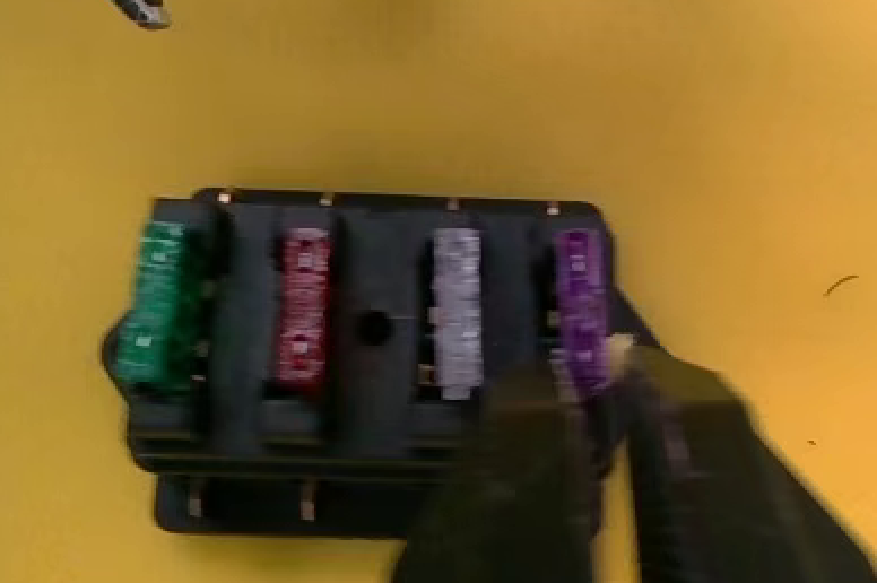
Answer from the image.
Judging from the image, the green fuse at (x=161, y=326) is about 2 centimetres long.
